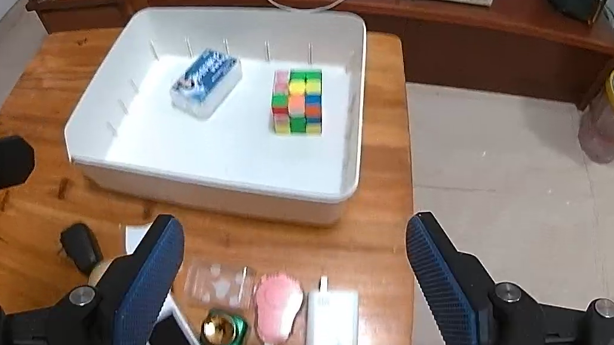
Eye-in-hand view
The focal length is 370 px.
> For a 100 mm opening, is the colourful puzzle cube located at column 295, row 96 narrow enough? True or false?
True.
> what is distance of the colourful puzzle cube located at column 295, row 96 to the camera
388 mm.
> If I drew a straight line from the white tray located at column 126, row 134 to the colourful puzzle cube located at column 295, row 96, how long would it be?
223 mm.
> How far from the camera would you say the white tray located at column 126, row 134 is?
433 mm.
